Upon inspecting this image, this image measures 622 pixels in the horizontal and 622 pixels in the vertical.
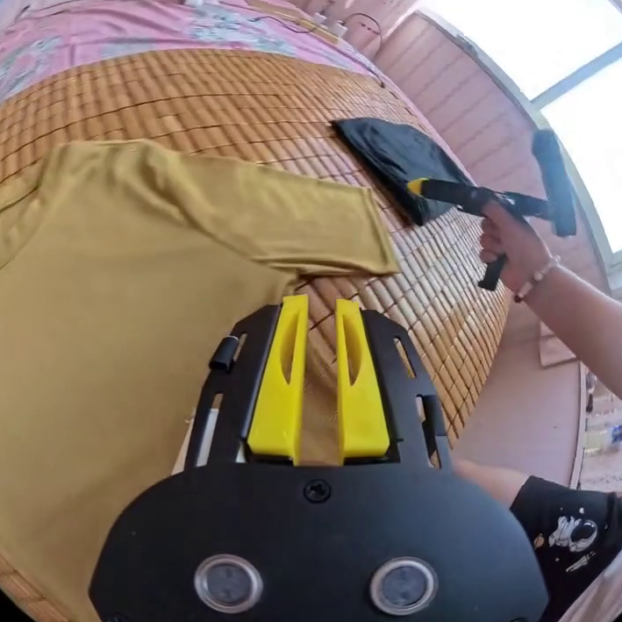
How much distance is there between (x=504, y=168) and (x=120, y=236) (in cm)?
152.6

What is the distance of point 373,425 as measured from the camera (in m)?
0.07

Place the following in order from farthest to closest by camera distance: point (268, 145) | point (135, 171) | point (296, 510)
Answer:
point (268, 145) > point (135, 171) > point (296, 510)

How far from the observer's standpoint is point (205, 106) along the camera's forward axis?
0.26 meters

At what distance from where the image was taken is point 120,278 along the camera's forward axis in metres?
0.17

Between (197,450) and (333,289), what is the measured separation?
22.6 centimetres

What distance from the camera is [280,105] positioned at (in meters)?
0.33

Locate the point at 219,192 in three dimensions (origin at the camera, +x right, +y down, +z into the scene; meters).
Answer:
(-0.099, -0.124, 0.236)

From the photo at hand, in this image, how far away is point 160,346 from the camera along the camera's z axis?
7.01 inches

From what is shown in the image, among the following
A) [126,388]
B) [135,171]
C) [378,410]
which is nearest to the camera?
[378,410]

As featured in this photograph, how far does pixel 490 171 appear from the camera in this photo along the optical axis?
37.67 inches

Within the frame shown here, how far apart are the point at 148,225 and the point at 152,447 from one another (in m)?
0.19

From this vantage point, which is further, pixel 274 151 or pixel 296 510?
pixel 274 151

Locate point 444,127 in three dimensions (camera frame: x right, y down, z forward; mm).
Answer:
(722, -1002, 996)

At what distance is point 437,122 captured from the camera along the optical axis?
1.01 m

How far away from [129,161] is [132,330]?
18.1 cm

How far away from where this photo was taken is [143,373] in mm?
166

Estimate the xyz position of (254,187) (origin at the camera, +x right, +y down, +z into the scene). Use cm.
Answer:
(-6.7, -14.1, 26.1)

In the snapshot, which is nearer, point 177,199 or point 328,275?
point 177,199

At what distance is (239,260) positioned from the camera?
23.0cm

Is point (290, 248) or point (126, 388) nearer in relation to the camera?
point (126, 388)

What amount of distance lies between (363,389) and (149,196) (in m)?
0.26

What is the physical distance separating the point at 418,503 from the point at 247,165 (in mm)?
327
